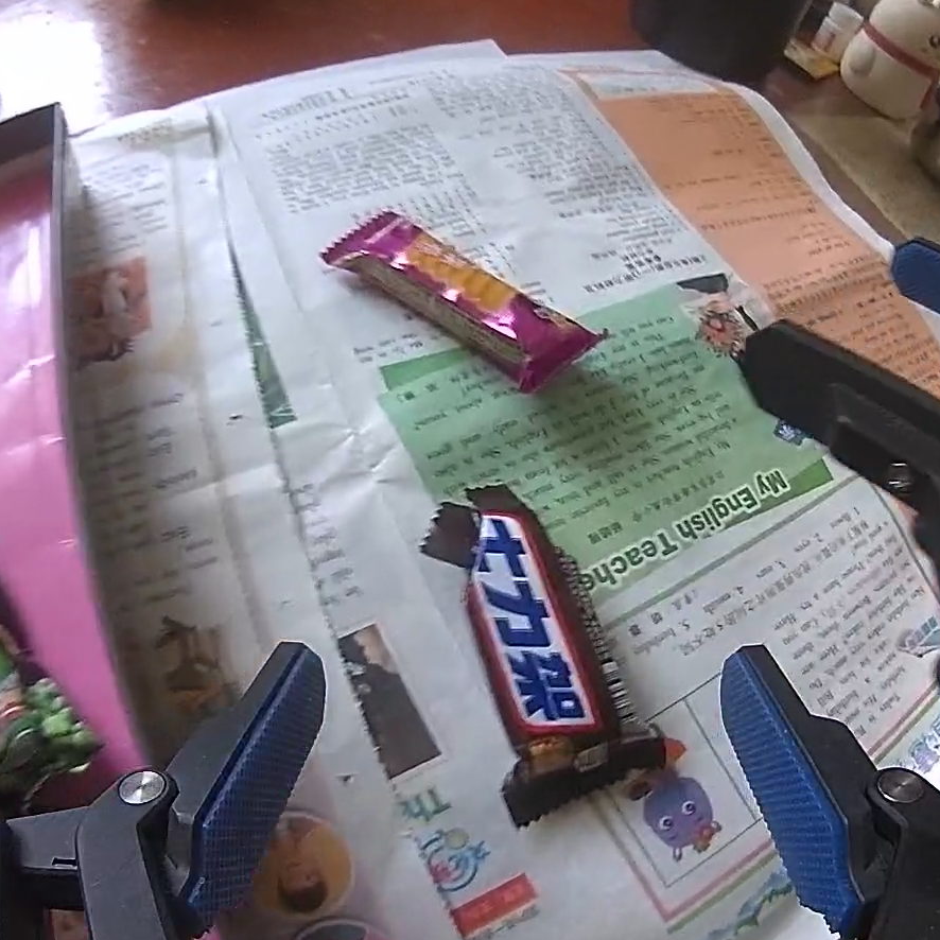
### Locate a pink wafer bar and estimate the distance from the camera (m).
(464, 296), 0.181m

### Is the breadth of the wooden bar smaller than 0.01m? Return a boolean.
I don't see the wooden bar anywhere in the frame.

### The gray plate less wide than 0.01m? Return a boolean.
I don't see any gray plate in this image.

